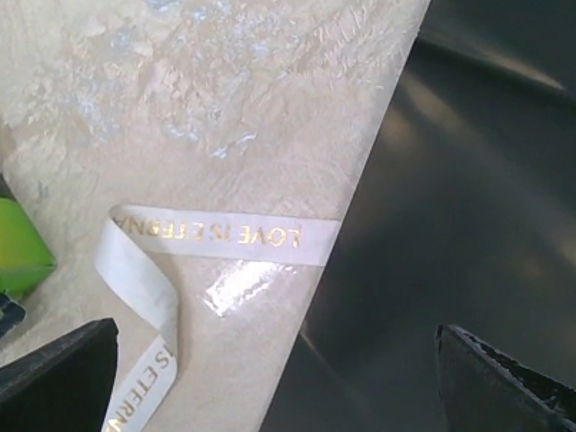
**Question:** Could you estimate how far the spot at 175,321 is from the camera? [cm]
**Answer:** about 30 cm

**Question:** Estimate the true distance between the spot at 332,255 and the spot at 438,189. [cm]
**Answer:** about 6 cm

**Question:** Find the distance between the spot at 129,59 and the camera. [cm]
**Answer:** about 32 cm

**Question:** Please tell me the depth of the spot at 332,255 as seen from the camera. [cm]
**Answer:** about 29 cm

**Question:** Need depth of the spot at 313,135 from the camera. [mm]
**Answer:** about 299 mm

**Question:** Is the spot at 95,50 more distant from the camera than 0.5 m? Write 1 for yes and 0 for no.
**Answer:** 0

